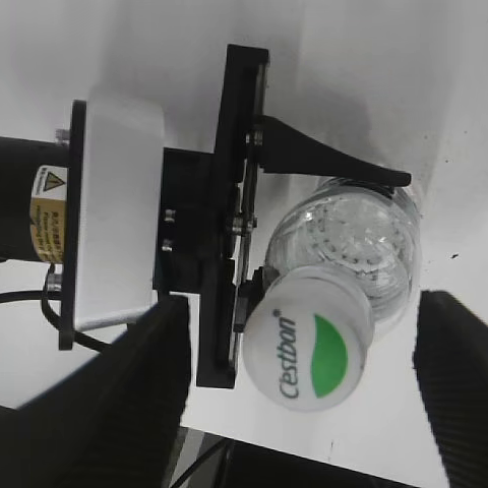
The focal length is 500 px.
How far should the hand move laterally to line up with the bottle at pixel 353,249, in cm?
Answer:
1.8 right
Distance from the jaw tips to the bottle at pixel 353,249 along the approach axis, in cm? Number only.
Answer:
5.2
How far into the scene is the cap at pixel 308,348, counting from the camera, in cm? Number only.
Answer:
11.5
